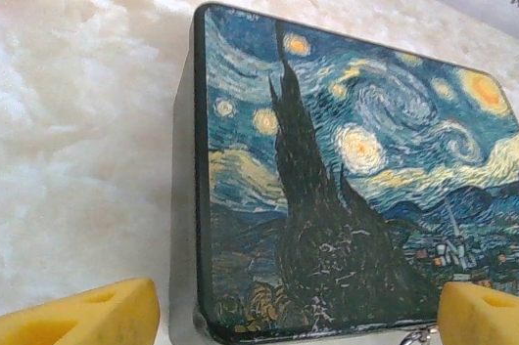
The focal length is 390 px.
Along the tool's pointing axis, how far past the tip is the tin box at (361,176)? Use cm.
10.6
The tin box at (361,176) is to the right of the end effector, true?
Yes
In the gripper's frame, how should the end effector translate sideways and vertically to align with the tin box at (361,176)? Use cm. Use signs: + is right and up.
(3.2, -2.3)
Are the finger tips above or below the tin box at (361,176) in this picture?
Below
